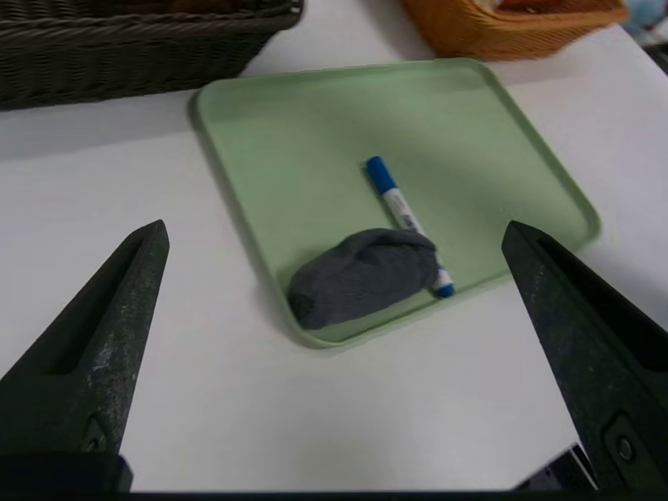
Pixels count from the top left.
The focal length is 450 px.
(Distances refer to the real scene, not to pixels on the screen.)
Prompt: Based on this photo, what's the distance between point x=615, y=158 and point x=236, y=465? Reply in plain English.
Response: I'd say 57.8 centimetres.

Prompt: Is point x=236, y=465 out past 21 centimetres from the camera? (Y/N)
Response: Y.

Prompt: Guess how far point x=276, y=332 is from the lens. Reply in plain English.
Response: I'd estimate 33.4 centimetres.

